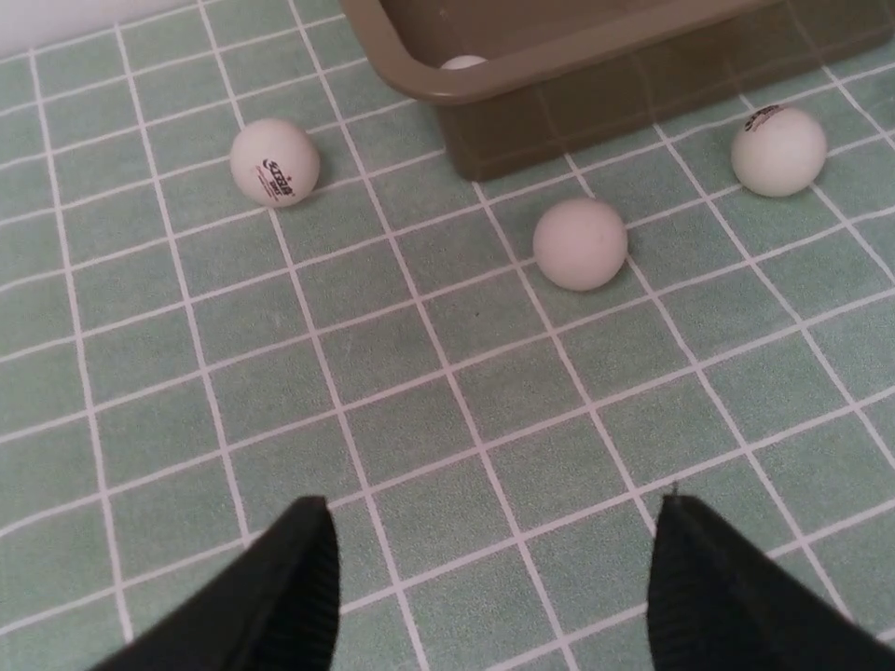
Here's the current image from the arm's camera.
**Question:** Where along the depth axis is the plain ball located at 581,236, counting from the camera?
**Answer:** 34.6 centimetres

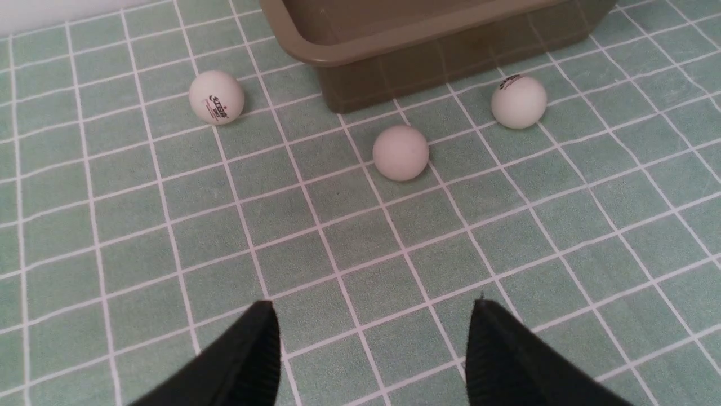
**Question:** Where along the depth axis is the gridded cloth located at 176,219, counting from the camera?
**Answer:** 35.6 centimetres

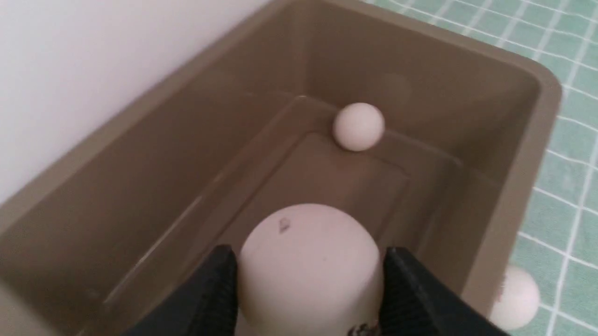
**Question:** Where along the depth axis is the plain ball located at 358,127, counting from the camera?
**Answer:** 33.6 centimetres

